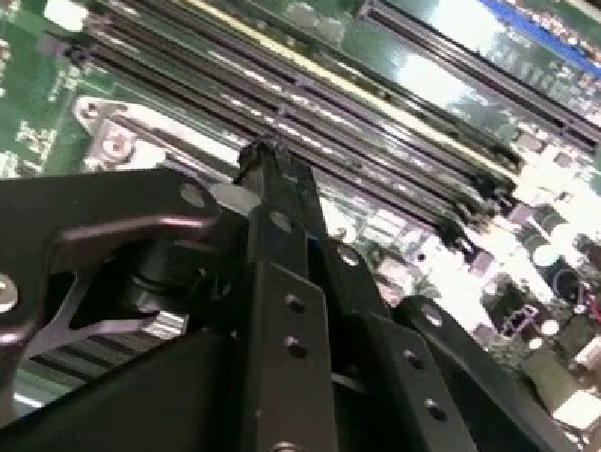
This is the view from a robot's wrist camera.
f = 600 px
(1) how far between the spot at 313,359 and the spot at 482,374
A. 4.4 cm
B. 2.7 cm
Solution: A.
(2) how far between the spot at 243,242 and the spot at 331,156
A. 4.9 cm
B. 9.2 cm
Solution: B.
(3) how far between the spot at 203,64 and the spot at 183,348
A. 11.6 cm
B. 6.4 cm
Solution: A.
